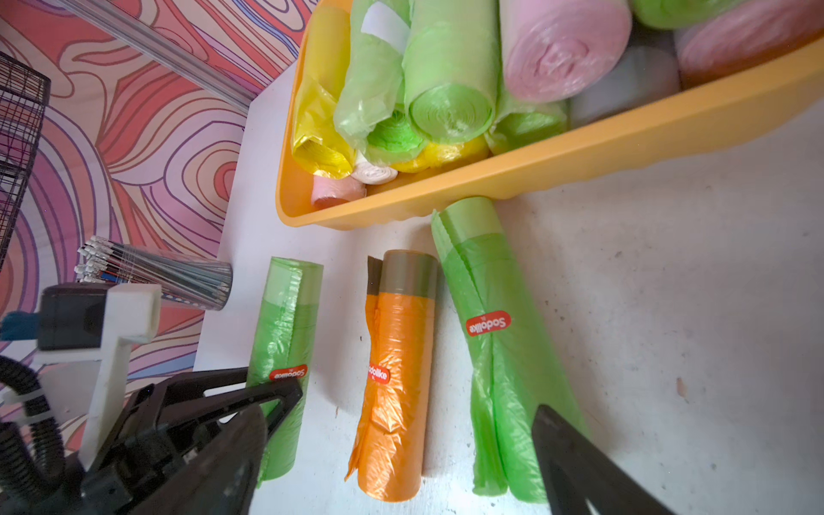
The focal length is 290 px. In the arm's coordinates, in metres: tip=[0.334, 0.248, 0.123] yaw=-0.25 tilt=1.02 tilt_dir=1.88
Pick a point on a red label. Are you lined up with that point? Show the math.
Red label: at (496, 320)
Going straight down, the gripper lands at: (490, 404)
Gap right in the image ≈ 0.008 m
Gap up in the image ≈ 0.039 m
Image right, in the arm's axes = (cos(yaw), sin(yaw)) = (cos(-0.25), sin(-0.25)) = (0.969, -0.247)
Image up, in the arm's axes = (-sin(yaw), cos(yaw)) = (0.247, 0.969)
Move = gap right × image right + gap up × image up = 0.008 × (0.969, -0.247) + 0.039 × (0.247, 0.969) = (0.017, 0.036) m
Goal = tip + move = (0.334, 0.248) + (0.017, 0.036) = (0.351, 0.284) m
Distance to move = √(0.017² + 0.036²) = 0.040 m
Lined up (within 0.02 m)? 0.040 ≥ 0.02, so no
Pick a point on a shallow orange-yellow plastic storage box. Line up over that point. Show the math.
Shallow orange-yellow plastic storage box: at (713, 116)
Going straight down, the gripper lands at: (490, 404)
Gap right in the image ≈ 0.099 m
Gap up in the image ≈ 0.090 m
Image right, in the arm's axes = (cos(yaw), sin(yaw)) = (cos(-0.25), sin(-0.25)) = (0.969, -0.247)
Image up, in the arm's axes = (-sin(yaw), cos(yaw)) = (0.247, 0.969)
Move = gap right × image right + gap up × image up = 0.099 × (0.969, -0.247) + 0.090 × (0.247, 0.969) = (0.118, 0.063) m
Goal = tip + move = (0.334, 0.248) + (0.118, 0.063) = (0.452, 0.311) m
Distance to move = √(0.118² + 0.063²) = 0.134 m
Lined up to begin with (within 0.02 m)? 0.134 ≥ 0.02, so no
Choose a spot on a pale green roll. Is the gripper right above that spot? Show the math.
Pale green roll: at (453, 47)
Going straight down, the gripper lands at: (490, 404)
Gap right in the image ≈ 0.024 m (measured parallel to the ground, though from here the point appears left of the landing spot)
Gap up in the image ≈ 0.154 m
Image right, in the arm's axes = (cos(yaw), sin(yaw)) = (cos(-0.25), sin(-0.25)) = (0.969, -0.247)
Image up, in the arm's axes = (-sin(yaw), cos(yaw)) = (0.247, 0.969)
Move = gap right × image right + gap up × image up = 0.024 × (0.969, -0.247) + 0.154 × (0.247, 0.969) = (0.061, 0.143) m
Goal = tip + move = (0.334, 0.248) + (0.061, 0.143) = (0.395, 0.391) m
Distance to move = √(0.061² + 0.143²) = 0.155 m
Lined up (within 0.02 m)? 0.155 ≥ 0.02, so no
